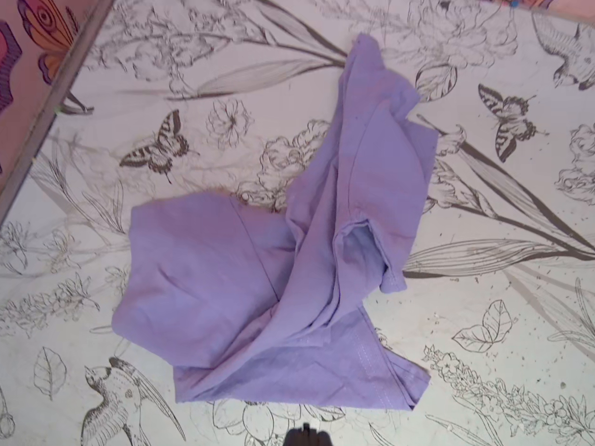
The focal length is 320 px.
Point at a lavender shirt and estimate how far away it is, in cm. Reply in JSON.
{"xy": [249, 284], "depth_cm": 30.1}
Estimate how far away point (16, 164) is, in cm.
38.7
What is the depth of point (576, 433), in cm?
30.6
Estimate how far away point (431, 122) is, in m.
0.376
